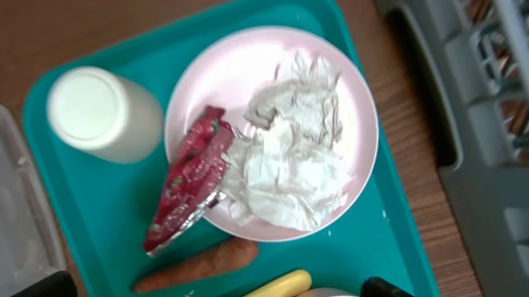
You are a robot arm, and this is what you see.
After a horizontal flip of this frame, like a selfie preview, where would the white cup appear: left or right?
Right.
From the viewpoint of someone looking back toward the camera, is the white cup on their left or right?
Right.
If the camera turned toward the teal plastic tray at pixel (104, 193) and badly overshot, from which edge of the view would the teal plastic tray at pixel (104, 193) leave, right or left?
Right.
